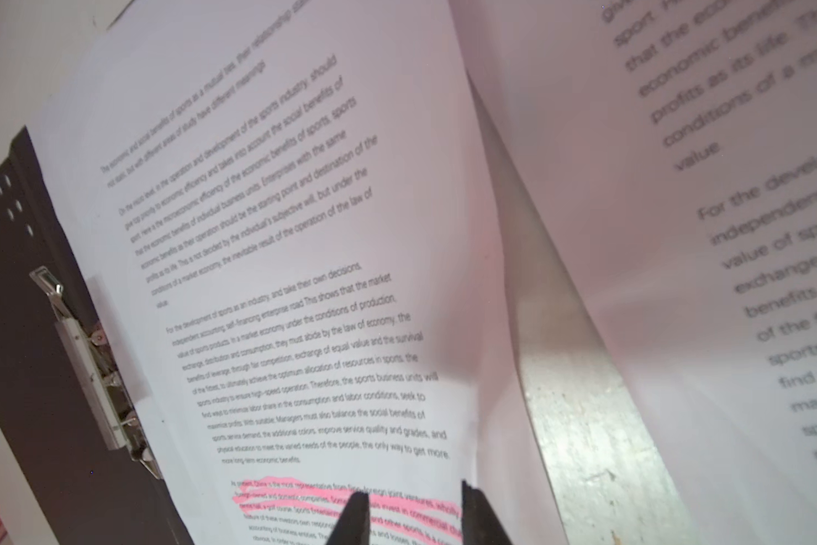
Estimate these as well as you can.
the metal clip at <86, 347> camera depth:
195 mm
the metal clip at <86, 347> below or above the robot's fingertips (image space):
Above
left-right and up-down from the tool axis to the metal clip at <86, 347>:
Left: 168 mm / down: 22 mm
